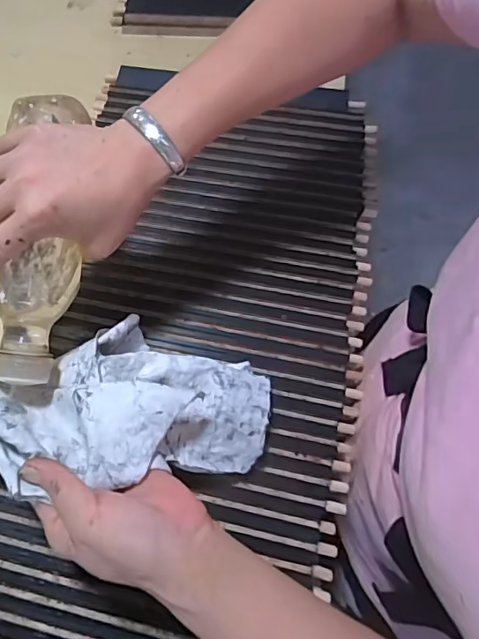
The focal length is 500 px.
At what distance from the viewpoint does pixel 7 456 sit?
314mm

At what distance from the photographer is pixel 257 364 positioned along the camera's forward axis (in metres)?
0.464

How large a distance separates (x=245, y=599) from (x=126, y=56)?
618 millimetres

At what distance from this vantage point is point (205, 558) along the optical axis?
12.47 inches

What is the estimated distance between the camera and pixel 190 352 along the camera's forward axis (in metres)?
0.457

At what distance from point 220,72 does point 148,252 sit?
21.0 cm

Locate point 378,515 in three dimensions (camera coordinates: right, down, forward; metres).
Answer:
(0.092, 0.141, 0.453)

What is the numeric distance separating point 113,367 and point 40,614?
190 millimetres

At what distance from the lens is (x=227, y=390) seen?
417mm

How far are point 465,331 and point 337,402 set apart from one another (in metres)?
0.170

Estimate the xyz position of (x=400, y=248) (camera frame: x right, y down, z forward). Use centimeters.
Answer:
(42.3, -23.4, 159.5)

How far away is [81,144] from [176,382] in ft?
0.631

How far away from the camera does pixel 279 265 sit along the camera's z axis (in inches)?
19.53

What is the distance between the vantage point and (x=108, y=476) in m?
0.334

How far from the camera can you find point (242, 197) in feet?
1.680

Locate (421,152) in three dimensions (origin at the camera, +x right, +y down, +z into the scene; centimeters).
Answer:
(49.3, -51.5, 157.7)

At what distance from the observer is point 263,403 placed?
0.427m

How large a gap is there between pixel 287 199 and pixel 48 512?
1.173ft
